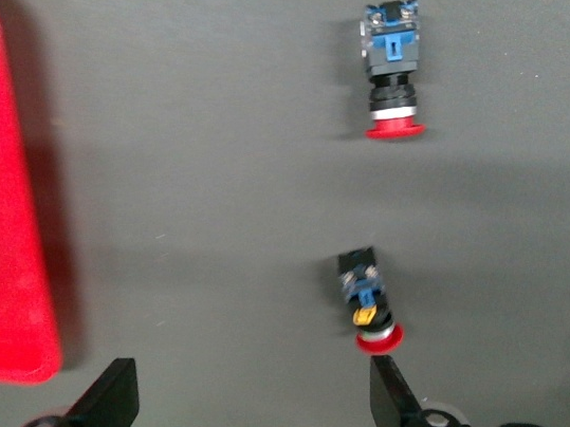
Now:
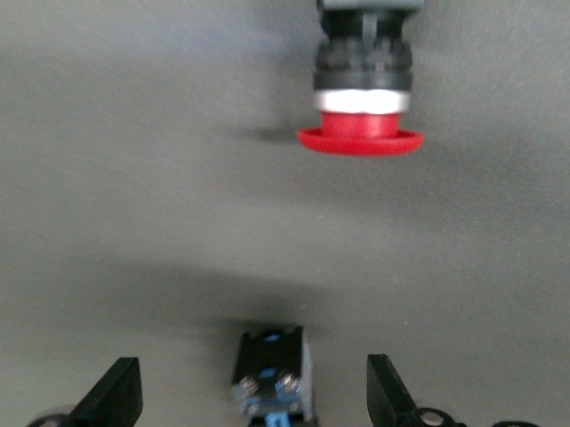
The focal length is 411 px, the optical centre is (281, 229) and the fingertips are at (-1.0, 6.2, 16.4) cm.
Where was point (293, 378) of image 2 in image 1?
[373, 267]
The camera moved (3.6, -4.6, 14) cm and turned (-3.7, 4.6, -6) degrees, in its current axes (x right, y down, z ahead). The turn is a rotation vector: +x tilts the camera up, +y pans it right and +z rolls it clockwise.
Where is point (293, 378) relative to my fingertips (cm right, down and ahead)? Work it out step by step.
Match in image 1: (373, 267)
Lens distortion: small
Corrected for the turn = (373, 267) rotated by (3.7, -4.6, 6) degrees = (336, 248)
Disparity in y = 248 - 378 = -130 px
Pixels from centre = 248 - 229 = 19 px
Depth = (focal length * move down - pixels from centre * move ahead) / disparity = (411 * (-4.6) - 19 * 14) / (-130) = (-1890.6 - 266) / (-130) = -2156.6 / (-130) = 16.6 cm
Right of the camera = (x - centre x) * depth / focal length = (293 - 281) * 16.6 / 411 = 0.5 cm
Down from the camera = (y - centre y) * depth / focal length = (378 - 229) * 16.6 / 411 = 6.0 cm
From the fingertips = (right, down, depth) - fingertips = (0.5, 6.0, 16.6) - (-1.0, 6.2, 16.4) = (1.5, -0.2, 0.2) cm
Between the fingers? yes
